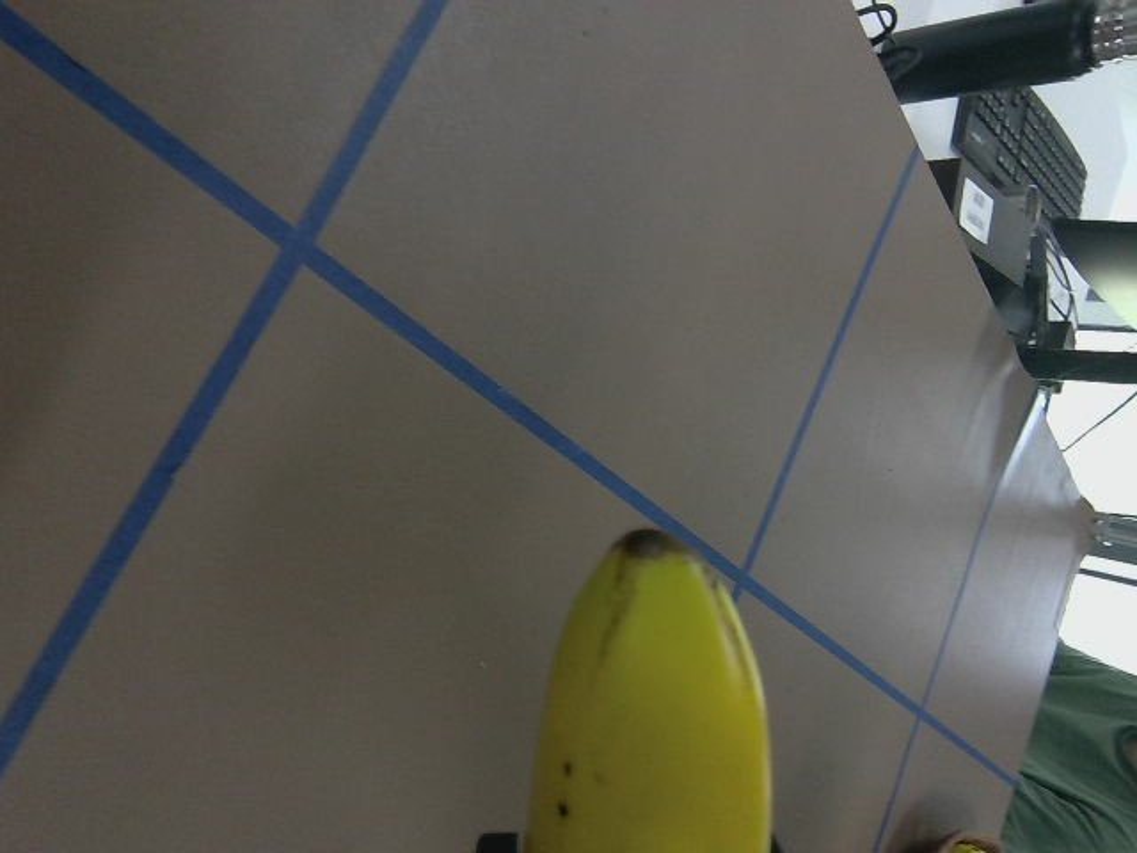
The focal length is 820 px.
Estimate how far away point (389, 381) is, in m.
0.379
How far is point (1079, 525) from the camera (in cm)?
116.6
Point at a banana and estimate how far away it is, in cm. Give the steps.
Location: (652, 747)
Endpoints: (548, 691), (761, 691)
Size in the image = 761 − 548 = 213 px
Physical size ≈ 3.1 cm
Distance = focal length × physical size ÷ size in the image = 820 × 3.1 ÷ 213 = 11.9 cm
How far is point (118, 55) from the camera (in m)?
0.287
